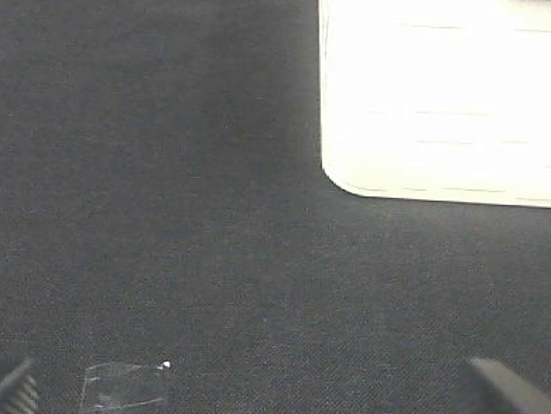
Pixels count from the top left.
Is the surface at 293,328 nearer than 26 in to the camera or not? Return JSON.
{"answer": true}
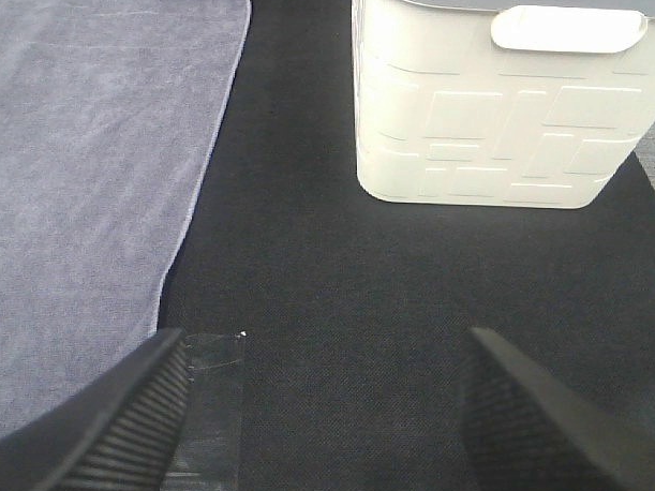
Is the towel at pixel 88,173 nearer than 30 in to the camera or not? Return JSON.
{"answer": true}
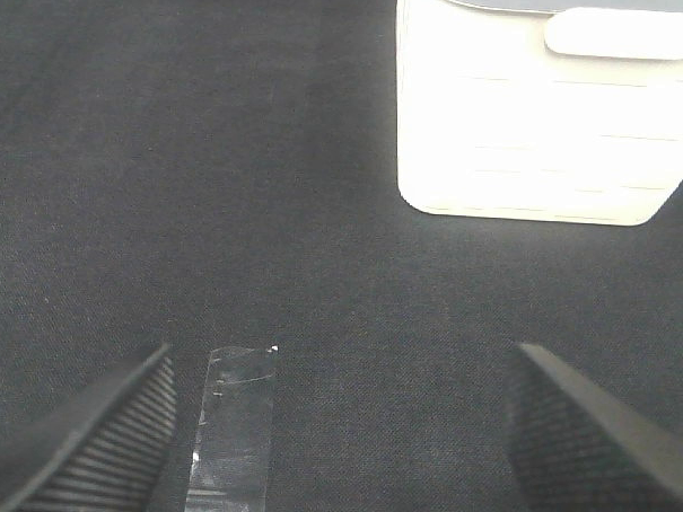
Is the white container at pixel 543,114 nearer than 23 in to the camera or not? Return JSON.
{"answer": true}
